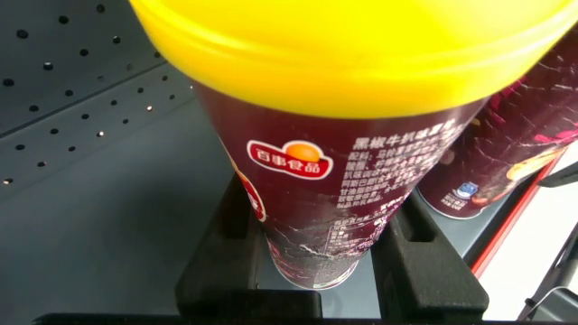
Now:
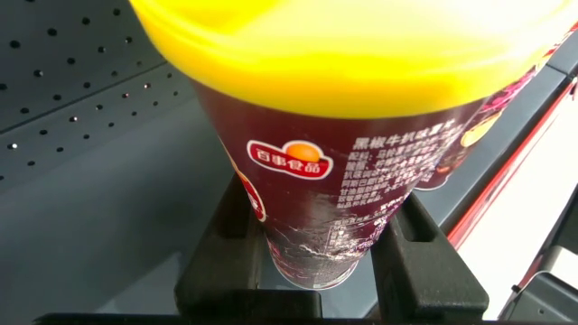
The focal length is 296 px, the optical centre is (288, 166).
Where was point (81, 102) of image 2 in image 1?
[92, 99]
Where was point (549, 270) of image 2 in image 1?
[566, 286]
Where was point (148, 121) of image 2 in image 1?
[162, 118]
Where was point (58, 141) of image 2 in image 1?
[69, 140]
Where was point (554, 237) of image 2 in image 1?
[570, 252]
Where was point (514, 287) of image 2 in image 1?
[527, 300]
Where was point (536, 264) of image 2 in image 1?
[551, 280]
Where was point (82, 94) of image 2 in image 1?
[93, 90]
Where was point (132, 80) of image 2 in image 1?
[146, 75]
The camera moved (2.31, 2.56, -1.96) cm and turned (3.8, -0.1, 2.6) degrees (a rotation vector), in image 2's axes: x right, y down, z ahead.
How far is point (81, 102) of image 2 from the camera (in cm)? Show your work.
Match in image 1: (92, 99)
Lens distortion: small
Corrected for the turn = (92, 99) rotated by (-3.8, 0.1, -2.6) degrees = (93, 128)
Disparity in y = 128 - 102 = 26 px
Pixels from centre = 128 - 166 = -38 px
Depth = (focal length * move down - pixels from centre * move ahead) / disparity = (296 * 2.56 - (-38) * (-1.96)) / 26 = (757.76 - 74.48) / 26 = 683.28 / 26 = 26.3 cm
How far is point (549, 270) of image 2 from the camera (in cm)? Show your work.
Match in image 1: (566, 286)
Lens distortion: small
Corrected for the turn = (566, 286) rotated by (-3.8, 0.1, -2.6) degrees = (581, 296)
Disparity in x = 581 - 549 = 32 px
Pixels from centre = 581 - 288 = 293 px
Depth = (focal length * move right - pixels from centre * move ahead) / disparity = (296 * 2.31 - 293 * (-1.96)) / 32 = (683.76 - (-574.28)) / 32 = 1258.04 / 32 = 39.3 cm
